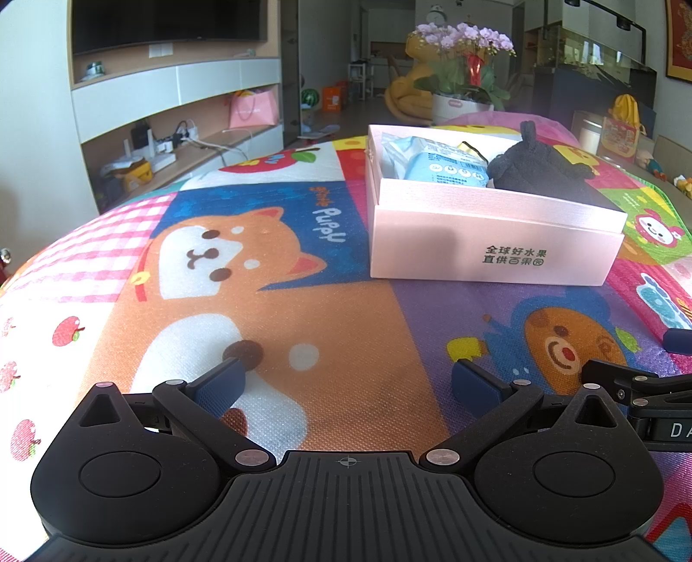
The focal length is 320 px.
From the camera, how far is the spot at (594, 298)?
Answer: Roughly 0.2 m
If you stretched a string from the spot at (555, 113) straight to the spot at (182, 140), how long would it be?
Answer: Roughly 2.4 m
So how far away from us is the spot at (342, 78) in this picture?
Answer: Roughly 4.5 m
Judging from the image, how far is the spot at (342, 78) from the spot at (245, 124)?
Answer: Roughly 3.5 m
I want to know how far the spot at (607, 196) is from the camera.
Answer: Roughly 0.4 m
